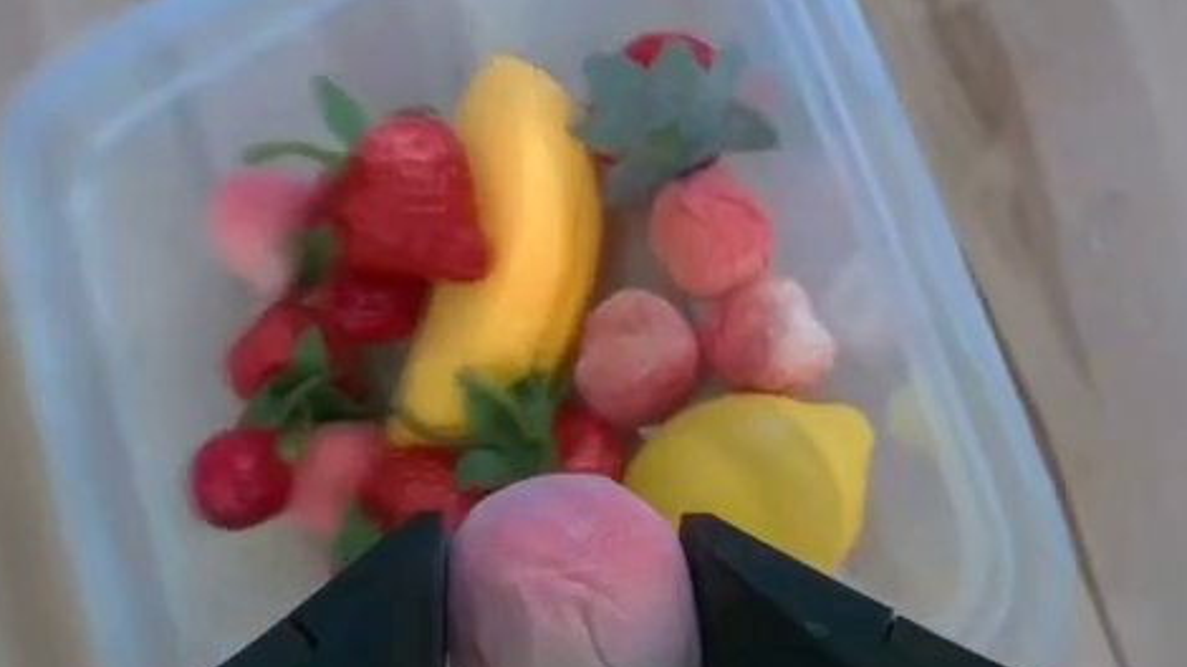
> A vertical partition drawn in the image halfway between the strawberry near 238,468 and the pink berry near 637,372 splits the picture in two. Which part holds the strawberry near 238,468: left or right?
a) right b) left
b) left
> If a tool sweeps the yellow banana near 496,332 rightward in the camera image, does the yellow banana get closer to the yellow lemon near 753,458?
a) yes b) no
a) yes
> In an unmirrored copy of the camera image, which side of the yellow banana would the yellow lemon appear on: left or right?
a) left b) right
b) right
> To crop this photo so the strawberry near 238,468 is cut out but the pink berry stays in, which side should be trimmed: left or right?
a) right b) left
b) left
